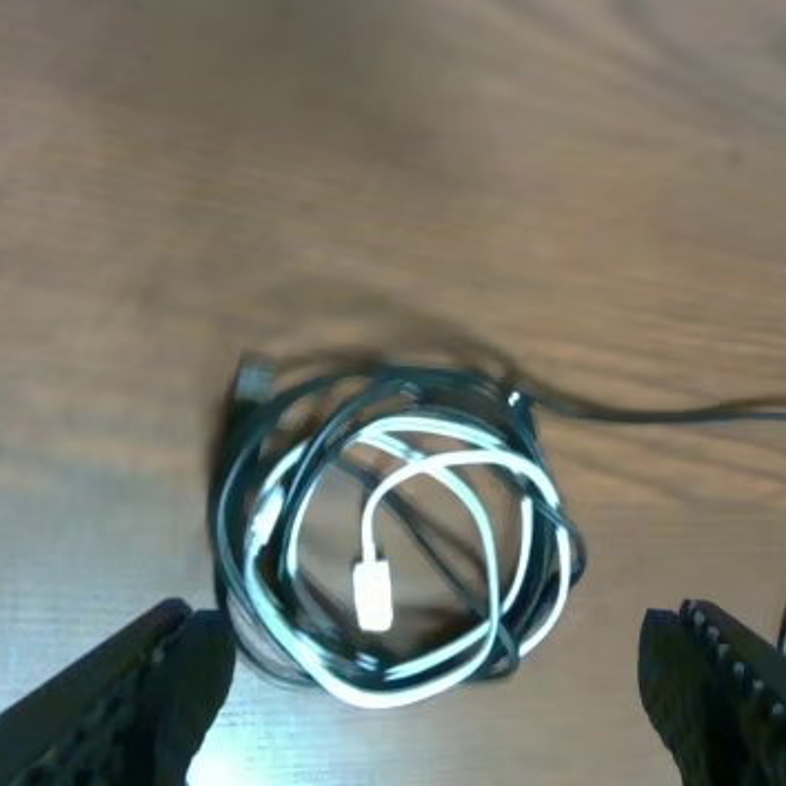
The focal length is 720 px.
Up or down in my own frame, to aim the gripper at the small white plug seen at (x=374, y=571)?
You'd move down.

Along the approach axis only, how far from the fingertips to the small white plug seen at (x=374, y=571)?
About 6.4 inches, forward only.

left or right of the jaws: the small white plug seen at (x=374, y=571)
left

